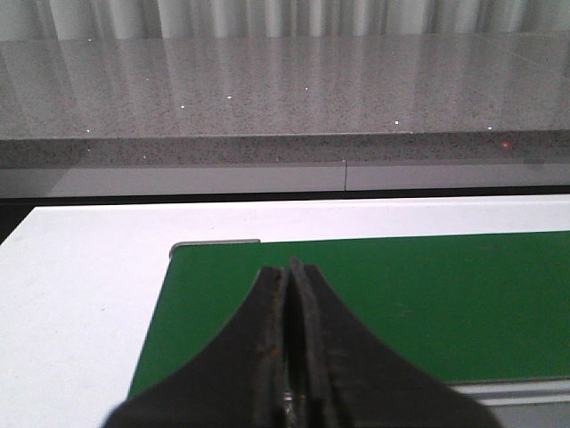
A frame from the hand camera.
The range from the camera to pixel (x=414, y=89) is 67.8 cm.
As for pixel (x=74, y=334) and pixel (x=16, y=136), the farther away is pixel (x=16, y=136).
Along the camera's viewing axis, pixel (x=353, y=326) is 8.5 cm out.
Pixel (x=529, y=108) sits 59.4 cm from the camera.
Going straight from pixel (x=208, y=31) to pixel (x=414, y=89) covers 61.4 cm.
